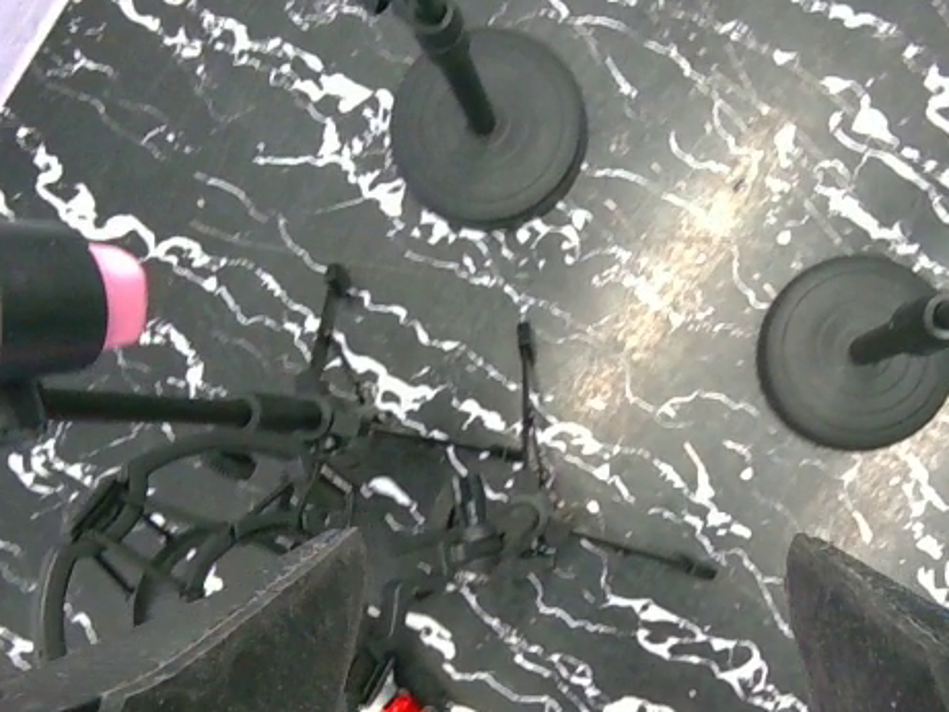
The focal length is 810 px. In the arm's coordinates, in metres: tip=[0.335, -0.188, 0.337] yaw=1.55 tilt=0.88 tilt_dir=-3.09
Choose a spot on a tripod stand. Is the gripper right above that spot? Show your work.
Tripod stand: pixel (320, 416)
Going straight down, the gripper lands at: (626, 485)
Gap right in the image ≈ -0.143 m
Gap up in the image ≈ 0.035 m
Image right, in the arm's axes = (cos(yaw), sin(yaw)) = (cos(1.55), sin(1.55)) = (0.021, 1.000)
Image up, in the arm's axes = (-sin(yaw), cos(yaw)) = (-1.000, 0.021)
Move = gap right * image right + gap up * image up = -0.143 * (0.021, 1.000) + 0.035 * (-1.000, 0.021) = (-0.038, -0.142) m
New position = tip + move = (0.335, -0.188) + (-0.038, -0.142) = (0.297, -0.330) m
Distance to move = sqrt((-0.038)^2 + (-0.142)^2) = 0.147 m
Lined up (within 0.02 m)? 0.147 >= 0.02, so no
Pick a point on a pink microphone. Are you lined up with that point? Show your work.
Pink microphone: pixel (118, 295)
Going straight down, the gripper lands at: (626, 485)
Gap right in the image ≈ -0.089 m
Gap up in the image ≈ 0.048 m
Image right, in the arm's axes = (cos(yaw), sin(yaw)) = (cos(1.55), sin(1.55)) = (0.021, 1.000)
Image up, in the arm's axes = (-sin(yaw), cos(yaw)) = (-1.000, 0.021)
Move = gap right * image right + gap up * image up = -0.089 * (0.021, 1.000) + 0.048 * (-1.000, 0.021) = (-0.050, -0.088) m
New position = tip + move = (0.335, -0.188) + (-0.050, -0.088) = (0.285, -0.276) m
Distance to move = sqrt((-0.050)^2 + (-0.088)^2) = 0.101 m
Lined up (within 0.02 m)? 0.101 >= 0.02, so no
